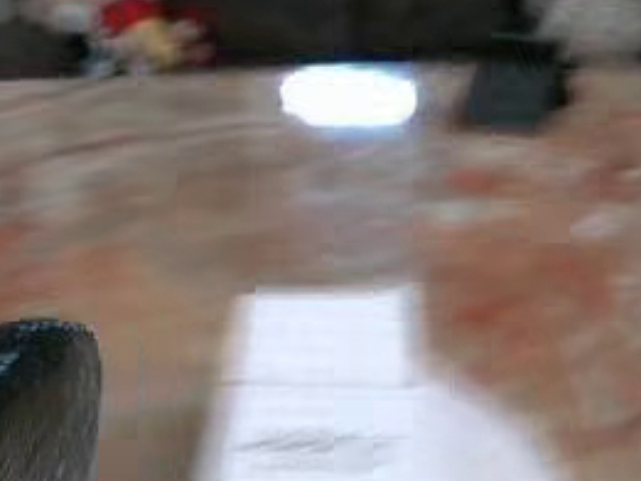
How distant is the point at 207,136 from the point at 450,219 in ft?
0.954

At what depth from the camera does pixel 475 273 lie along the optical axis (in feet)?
1.517

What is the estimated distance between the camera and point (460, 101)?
743mm

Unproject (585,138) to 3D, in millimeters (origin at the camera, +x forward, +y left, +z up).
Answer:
(703, -186, 71)

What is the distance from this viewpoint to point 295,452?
26.4cm

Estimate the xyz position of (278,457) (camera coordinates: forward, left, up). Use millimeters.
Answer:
(263, 11, -57)

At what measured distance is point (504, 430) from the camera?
0.321 metres

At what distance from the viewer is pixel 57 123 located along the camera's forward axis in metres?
0.821

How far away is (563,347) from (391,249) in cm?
12.4

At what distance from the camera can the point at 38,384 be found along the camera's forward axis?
0.271 ft

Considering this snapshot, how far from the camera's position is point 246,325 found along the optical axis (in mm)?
333

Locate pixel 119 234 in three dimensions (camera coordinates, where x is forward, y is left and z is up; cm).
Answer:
(52.2, 10.4, 0.3)

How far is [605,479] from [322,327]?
0.334 ft

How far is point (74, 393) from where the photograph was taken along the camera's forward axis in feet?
0.313

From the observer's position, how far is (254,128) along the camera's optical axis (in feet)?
2.555
